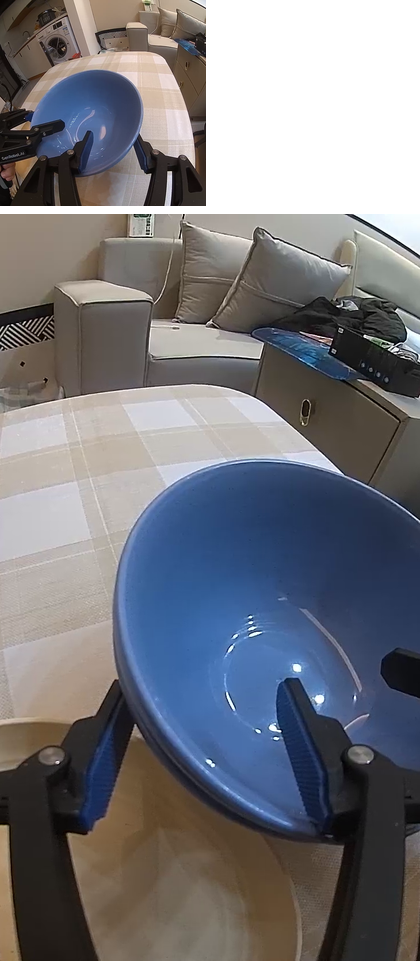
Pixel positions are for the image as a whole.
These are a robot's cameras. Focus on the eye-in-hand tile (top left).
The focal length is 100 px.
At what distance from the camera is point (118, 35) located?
1.324 meters

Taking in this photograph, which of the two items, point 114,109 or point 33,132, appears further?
point 114,109

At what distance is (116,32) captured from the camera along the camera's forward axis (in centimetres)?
127.7

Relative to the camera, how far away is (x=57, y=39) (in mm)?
1000

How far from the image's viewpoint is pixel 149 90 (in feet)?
0.801

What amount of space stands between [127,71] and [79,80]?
0.204m

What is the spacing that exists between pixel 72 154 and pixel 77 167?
0.014m

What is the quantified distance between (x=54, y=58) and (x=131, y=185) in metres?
1.397

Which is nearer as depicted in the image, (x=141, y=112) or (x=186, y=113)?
(x=141, y=112)

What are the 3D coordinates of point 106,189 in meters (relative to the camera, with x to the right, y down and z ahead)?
(0.001, 0.157, 0.125)

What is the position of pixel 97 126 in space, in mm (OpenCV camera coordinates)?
(-10, 45, 181)

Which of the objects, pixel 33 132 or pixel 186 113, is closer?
pixel 33 132

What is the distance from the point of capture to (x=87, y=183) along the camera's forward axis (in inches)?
5.46

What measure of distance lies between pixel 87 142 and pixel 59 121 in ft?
0.217

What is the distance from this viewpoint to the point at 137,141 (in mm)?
87

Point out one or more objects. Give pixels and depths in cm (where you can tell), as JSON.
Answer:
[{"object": "cabinet", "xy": [193, 69]}, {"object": "grey sofa", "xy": [157, 36], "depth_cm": 87.0}, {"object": "counter", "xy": [159, 88], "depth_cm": 24.1}, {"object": "blue bowl", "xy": [92, 98], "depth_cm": 19.5}, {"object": "washing machine", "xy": [57, 42], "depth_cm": 105.0}]

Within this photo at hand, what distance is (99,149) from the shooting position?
152 mm

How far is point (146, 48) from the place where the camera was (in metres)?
0.752
